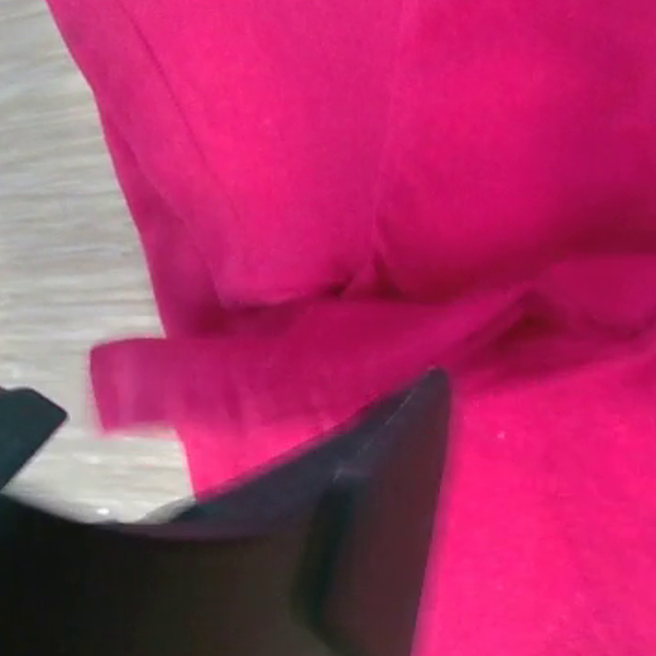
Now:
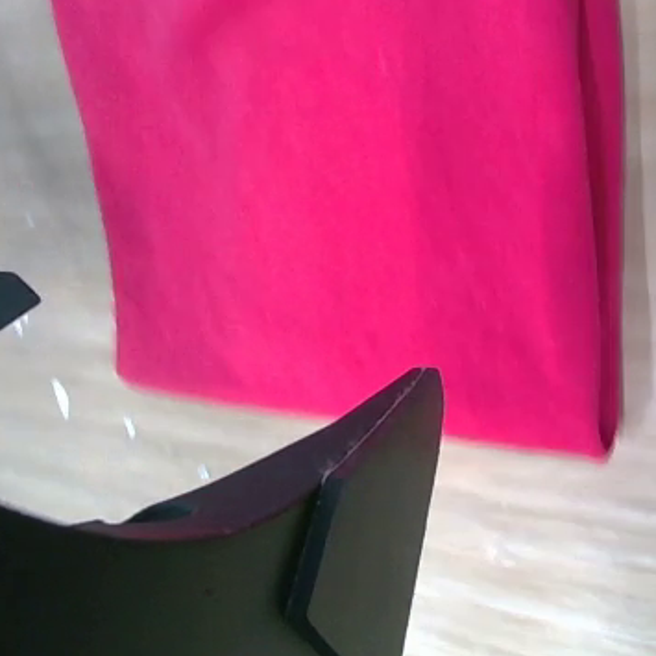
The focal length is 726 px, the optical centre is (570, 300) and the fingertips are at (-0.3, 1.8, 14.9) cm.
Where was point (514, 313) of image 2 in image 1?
[633, 648]
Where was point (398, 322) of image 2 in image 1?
[518, 647]
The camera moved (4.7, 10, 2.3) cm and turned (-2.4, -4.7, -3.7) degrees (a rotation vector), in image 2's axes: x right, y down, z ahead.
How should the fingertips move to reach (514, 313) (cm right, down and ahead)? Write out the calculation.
Match in image 1: (633, 648)
Lens distortion: small
Without the rotation = (633, 648) rotated by (2.4, 4.7, 3.7) degrees = (670, 619)
Disparity in y = 619 - 313 = 306 px
Pixels from centre = 619 - 300 = 319 px
Depth = (focal length * move down - pixels from centre * move ahead) / disparity = (726 * 10 - 319 * 2.3) / 306 = (7260 - 733.7) / 306 = 6526.3 / 306 = 21.3 cm
Right of the camera = (x - centre x) * depth / focal length = (514 - 570) * 21.3 / 726 = -1.6 cm
Down from the camera = (y - centre y) * depth / focal length = (313 - 300) * 21.3 / 726 = 0.4 cm
Offset = (right, down, depth) - fingertips = (-1.6, 0.4, 21.3) - (-0.3, 1.8, 14.9) = (-1.3, -1.4, 6.4) cm
Would the fingertips close on that exact spot? no
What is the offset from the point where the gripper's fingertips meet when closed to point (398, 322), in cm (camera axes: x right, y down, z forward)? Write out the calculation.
Match in image 1: (518, 647)
Lens distortion: small
Without the rotation = (518, 647) rotated by (2.4, 4.7, 3.7) degrees = (557, 607)
Disparity in y = 607 - 322 = 285 px
Pixels from centre = 607 - 300 = 307 px
Depth = (focal length * move down - pixels from centre * move ahead) / disparity = (726 * 10 - 307 * 2.3) / 285 = (7260 - 706.1) / 285 = 6553.9 / 285 = 23.0 cm
Right of the camera = (x - centre x) * depth / focal length = (398 - 570) * 23.0 / 726 = -5.4 cm
Down from the camera = (y - centre y) * depth / focal length = (322 - 300) * 23.0 / 726 = 0.7 cm
Offset = (right, down, depth) - fingertips = (-5.4, 0.7, 23.0) - (-0.3, 1.8, 14.9) = (-5.1, -1.1, 8.1) cm
Would the fingertips close on that exact spot? no
